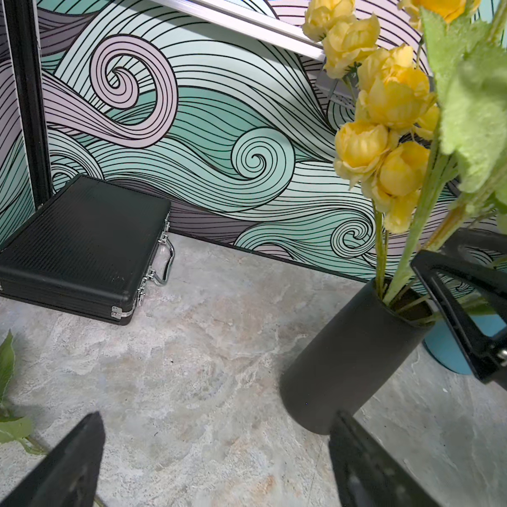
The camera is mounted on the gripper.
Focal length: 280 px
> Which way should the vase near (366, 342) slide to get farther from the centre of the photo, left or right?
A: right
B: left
A: right
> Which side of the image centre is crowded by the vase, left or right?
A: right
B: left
A: right
